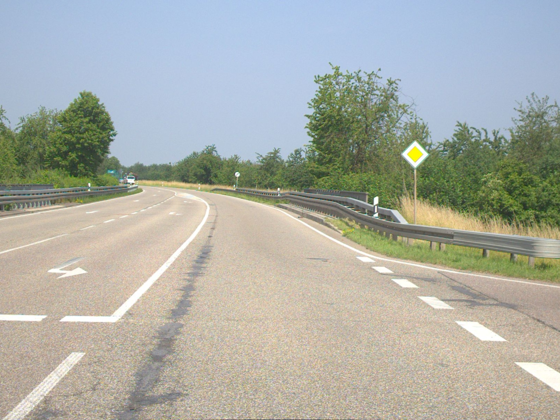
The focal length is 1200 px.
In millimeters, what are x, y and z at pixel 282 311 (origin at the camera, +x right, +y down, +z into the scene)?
(33, 1089, 12989)

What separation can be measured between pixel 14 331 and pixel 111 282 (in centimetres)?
471

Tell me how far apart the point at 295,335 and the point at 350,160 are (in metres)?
60.3

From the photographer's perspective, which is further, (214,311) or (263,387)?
(214,311)

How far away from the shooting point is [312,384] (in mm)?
8587

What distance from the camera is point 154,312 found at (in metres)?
12.7

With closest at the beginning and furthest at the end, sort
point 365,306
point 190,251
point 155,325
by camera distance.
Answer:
point 155,325, point 365,306, point 190,251

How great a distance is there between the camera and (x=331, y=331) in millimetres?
11466

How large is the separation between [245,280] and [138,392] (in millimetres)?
8606

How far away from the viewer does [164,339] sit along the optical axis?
35.4 feet

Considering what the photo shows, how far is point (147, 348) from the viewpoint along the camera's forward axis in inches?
398

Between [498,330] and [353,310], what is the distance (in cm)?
197

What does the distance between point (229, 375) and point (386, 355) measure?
173 cm

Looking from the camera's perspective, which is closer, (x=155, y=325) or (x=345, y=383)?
(x=345, y=383)

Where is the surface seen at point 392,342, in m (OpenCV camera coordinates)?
(1.01, 1.18, 10.80)

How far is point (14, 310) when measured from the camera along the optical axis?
12.6 metres

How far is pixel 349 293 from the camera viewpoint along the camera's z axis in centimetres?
1522

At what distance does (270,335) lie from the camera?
11.1 metres

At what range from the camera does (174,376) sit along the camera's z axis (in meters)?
8.87

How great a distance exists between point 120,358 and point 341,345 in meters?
1.98

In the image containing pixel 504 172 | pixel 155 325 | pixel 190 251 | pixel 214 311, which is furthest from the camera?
pixel 504 172

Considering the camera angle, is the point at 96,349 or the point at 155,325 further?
the point at 155,325

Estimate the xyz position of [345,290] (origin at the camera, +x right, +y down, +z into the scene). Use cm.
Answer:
(85, 103, 1550)
